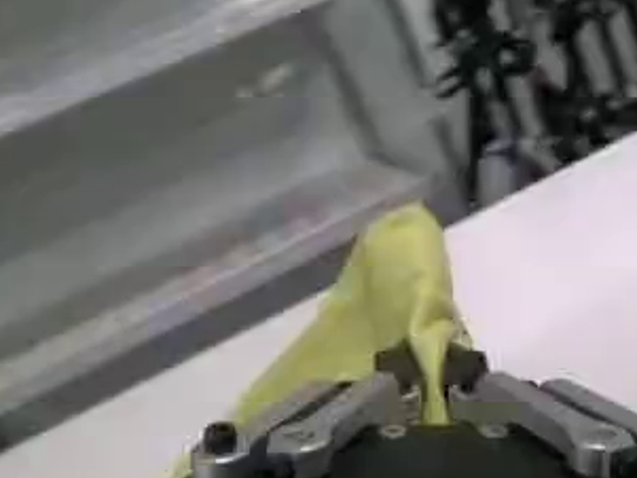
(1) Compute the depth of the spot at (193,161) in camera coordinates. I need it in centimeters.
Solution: 143.0 centimeters
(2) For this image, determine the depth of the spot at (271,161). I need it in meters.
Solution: 1.460 meters
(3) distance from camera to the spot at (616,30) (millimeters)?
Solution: 1421 millimeters
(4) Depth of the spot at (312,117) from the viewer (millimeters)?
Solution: 1459 millimeters
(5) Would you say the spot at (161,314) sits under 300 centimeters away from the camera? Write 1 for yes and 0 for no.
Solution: 1
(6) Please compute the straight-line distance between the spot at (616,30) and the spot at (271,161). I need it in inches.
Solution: 31.1 inches
